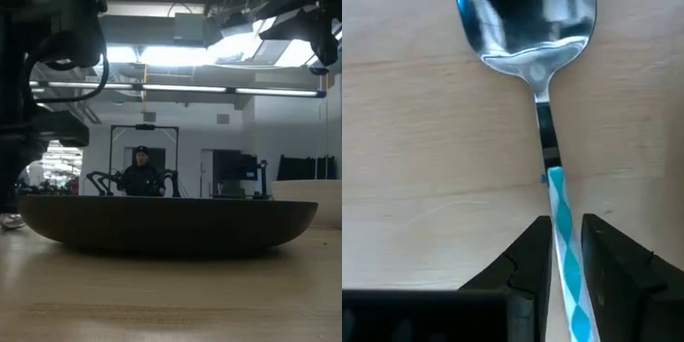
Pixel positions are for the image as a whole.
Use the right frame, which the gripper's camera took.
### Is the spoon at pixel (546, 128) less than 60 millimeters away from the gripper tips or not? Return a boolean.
True

